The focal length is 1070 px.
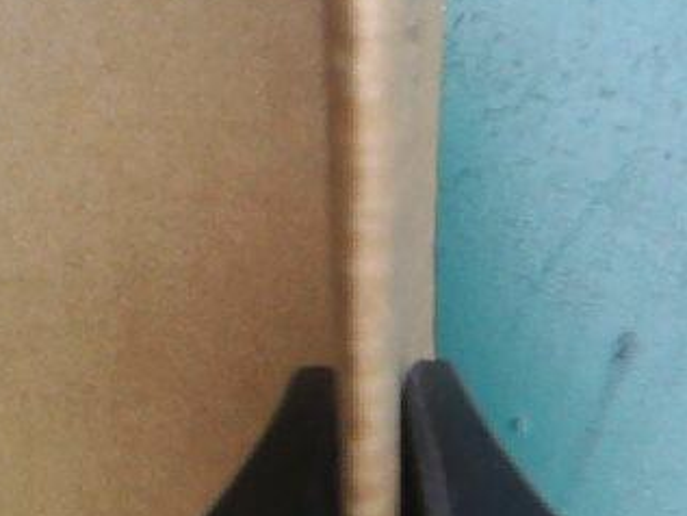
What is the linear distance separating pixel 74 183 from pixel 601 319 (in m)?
0.188

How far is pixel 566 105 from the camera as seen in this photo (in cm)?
32.3

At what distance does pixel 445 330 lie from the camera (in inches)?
12.79

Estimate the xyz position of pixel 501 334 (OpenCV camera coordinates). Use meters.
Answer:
(0.047, 0.023, 0.323)

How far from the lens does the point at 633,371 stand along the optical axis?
0.317 meters

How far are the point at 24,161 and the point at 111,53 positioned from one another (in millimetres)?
24

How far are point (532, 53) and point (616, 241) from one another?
2.47 inches

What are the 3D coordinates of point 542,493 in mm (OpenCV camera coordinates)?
(58, 68, 320)

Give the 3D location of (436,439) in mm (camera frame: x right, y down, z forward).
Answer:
(9, 17, 101)

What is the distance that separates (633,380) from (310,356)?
16.3cm

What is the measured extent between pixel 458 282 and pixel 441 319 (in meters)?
0.012

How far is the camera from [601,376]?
319mm

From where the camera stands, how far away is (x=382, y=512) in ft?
0.324

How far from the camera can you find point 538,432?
32.0cm

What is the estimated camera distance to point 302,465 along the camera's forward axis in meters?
0.097

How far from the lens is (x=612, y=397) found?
0.318 metres

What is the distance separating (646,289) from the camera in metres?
0.318
